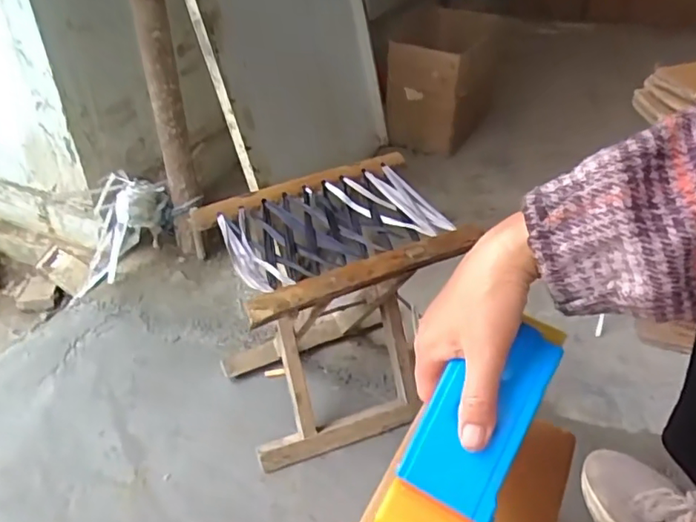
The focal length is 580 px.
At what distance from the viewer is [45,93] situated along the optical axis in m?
0.882

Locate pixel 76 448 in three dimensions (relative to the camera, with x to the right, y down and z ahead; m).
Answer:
(-0.351, 0.243, 0.744)

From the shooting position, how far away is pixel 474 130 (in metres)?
1.450

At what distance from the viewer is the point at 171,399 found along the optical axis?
807mm

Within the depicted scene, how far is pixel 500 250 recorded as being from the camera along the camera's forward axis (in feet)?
1.130

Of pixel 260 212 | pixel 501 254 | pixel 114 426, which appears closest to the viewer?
pixel 501 254

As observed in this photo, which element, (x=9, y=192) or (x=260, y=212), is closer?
(x=260, y=212)

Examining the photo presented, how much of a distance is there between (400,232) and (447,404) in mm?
327

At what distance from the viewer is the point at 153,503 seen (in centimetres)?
68.4

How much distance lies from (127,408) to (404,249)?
455 millimetres

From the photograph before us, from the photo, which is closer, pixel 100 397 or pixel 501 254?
pixel 501 254

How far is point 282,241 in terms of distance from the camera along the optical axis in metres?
0.666

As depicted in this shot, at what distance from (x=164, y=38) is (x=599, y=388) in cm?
78.9

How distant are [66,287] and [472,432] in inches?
34.72

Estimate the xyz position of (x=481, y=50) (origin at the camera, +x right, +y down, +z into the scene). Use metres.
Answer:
(0.292, -0.463, 1.263)

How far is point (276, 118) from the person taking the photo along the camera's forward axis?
51.43 inches

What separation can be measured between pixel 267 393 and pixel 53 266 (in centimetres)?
49.1

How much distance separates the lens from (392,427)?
75.4cm

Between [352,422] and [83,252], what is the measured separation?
622 mm

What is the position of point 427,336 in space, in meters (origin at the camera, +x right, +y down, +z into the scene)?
(0.051, 0.048, 0.368)

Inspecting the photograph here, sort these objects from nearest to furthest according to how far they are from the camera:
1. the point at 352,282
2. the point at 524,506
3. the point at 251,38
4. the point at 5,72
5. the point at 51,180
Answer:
the point at 524,506 → the point at 352,282 → the point at 5,72 → the point at 51,180 → the point at 251,38

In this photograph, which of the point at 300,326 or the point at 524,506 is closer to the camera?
the point at 524,506

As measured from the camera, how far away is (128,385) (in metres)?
0.817
